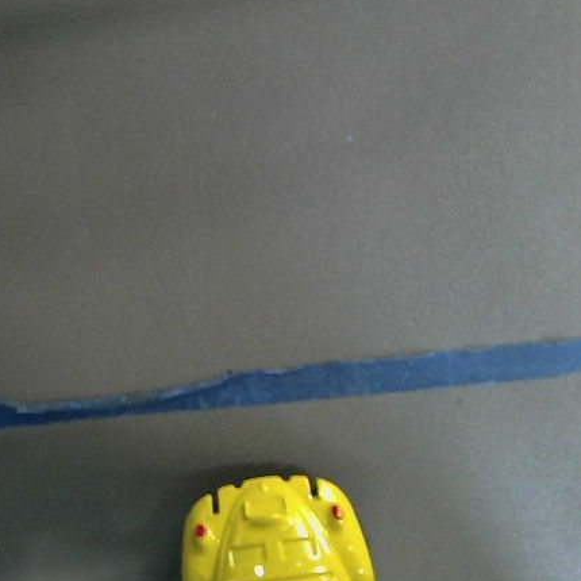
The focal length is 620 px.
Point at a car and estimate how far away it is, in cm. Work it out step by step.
Pixel: (274, 557)
Edge pixels: (183, 557), (369, 557)
Apparent span = 369 - 183 = 186 px
True span: about 4.4 cm
Depth = focal length * true span / apparent span = 620 * 4.4 / 186 = 14.7 cm
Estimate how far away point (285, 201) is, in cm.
14.9
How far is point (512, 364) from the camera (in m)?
0.16
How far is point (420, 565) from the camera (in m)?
0.17
